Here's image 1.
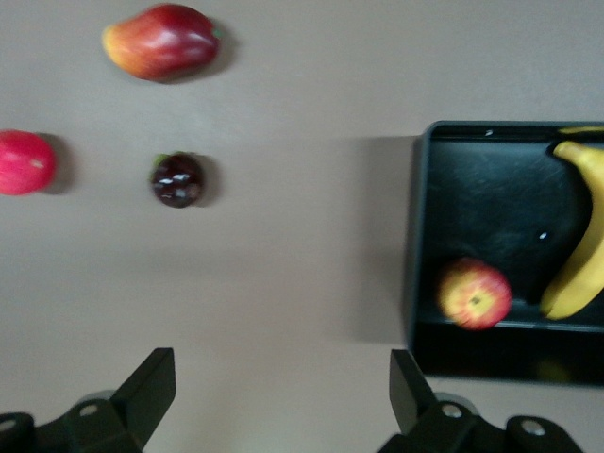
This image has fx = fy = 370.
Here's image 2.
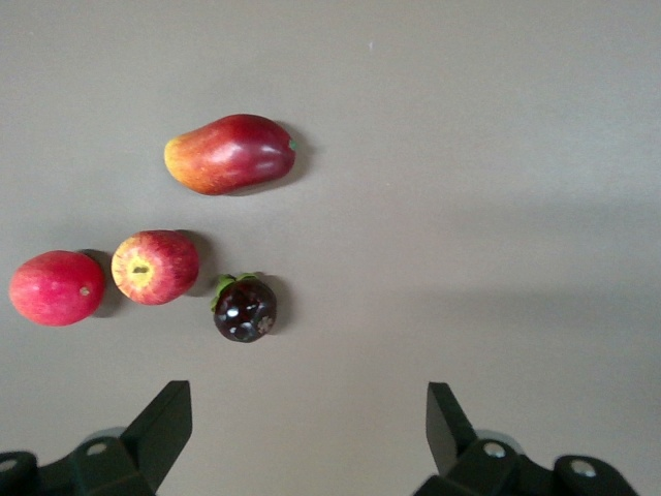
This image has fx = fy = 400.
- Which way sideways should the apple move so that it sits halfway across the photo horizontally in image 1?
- Left.
